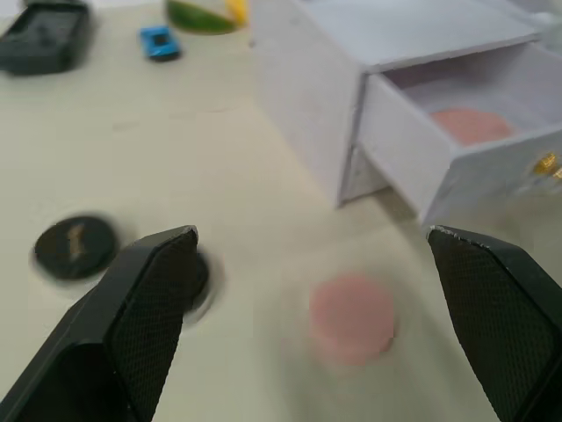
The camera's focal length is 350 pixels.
Question: Work out how far the spot at pixel (489, 133) is from the camera's viewpoint. Answer in cm.
Answer: about 20.9 centimetres

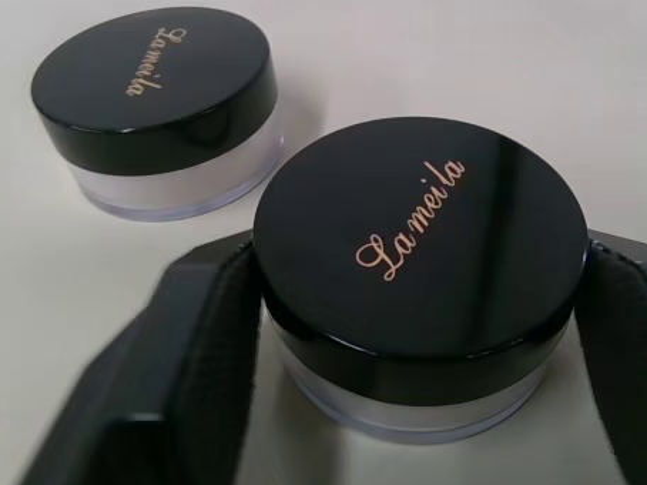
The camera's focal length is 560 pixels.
Question: Work out how far the spot at pixel (255, 42) is from the camera's viewpoint. Answer in cm.
Answer: about 13.1 centimetres

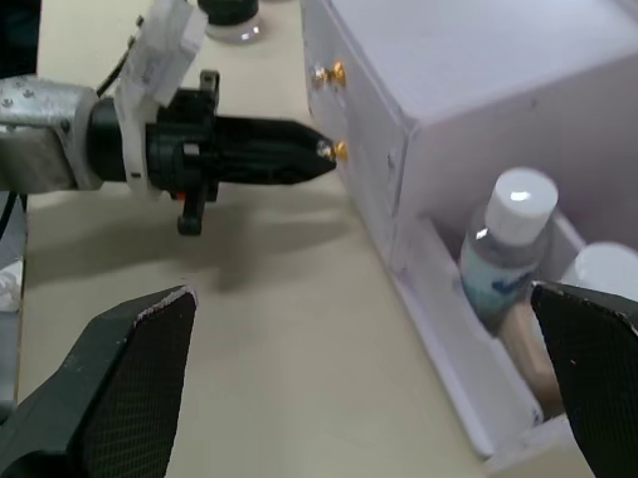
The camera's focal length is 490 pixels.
Question: Work out how far the spot at pixel (430, 388) is from the camera's viewpoint. Answer in cm.
Answer: about 25.6 centimetres

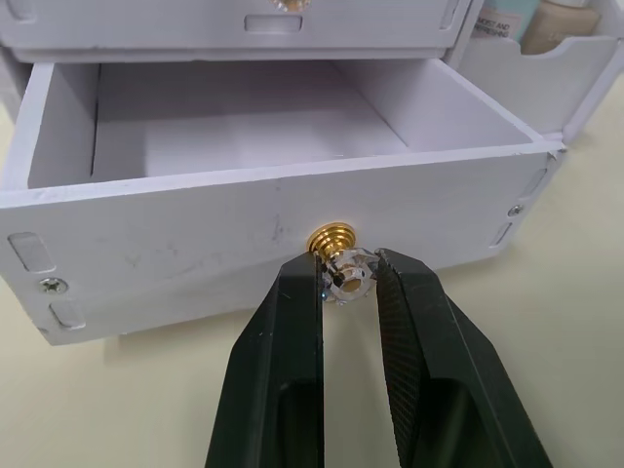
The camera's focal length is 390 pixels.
Question: Work out how far the spot at pixel (137, 277) is from the camera's viewpoint. Answer in cm.
Answer: about 8.9 centimetres

